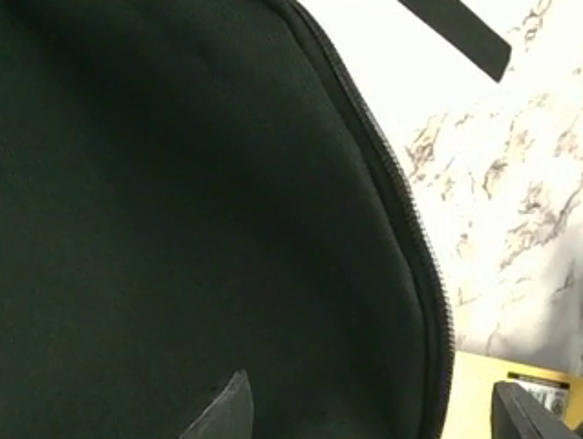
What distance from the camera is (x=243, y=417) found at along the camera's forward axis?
5.46 inches

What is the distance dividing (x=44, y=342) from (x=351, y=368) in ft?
0.39

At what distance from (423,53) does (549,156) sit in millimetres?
114

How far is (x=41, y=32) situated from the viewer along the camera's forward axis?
0.27 metres

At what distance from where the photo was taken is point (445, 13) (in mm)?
405

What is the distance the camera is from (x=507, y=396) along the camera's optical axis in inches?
5.03

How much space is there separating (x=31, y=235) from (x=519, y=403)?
0.667ft

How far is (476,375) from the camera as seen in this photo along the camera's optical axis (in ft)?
1.27

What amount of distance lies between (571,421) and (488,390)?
69mm

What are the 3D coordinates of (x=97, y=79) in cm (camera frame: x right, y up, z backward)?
(-6.5, 4.7, -26.4)

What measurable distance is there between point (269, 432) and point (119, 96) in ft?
0.41

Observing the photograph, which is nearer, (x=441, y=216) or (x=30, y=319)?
(x=30, y=319)

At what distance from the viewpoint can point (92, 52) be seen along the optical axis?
258mm

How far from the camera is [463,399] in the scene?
0.38m

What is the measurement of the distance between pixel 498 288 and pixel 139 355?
238 mm

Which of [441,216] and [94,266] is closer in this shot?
[94,266]

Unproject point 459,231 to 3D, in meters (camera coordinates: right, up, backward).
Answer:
(0.098, -0.007, -0.411)

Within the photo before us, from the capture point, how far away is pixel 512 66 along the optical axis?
1.412 feet

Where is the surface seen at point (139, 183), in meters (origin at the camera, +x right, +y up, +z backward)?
(-0.053, 0.012, -0.271)

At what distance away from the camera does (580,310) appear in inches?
18.21

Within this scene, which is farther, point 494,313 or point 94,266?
point 494,313
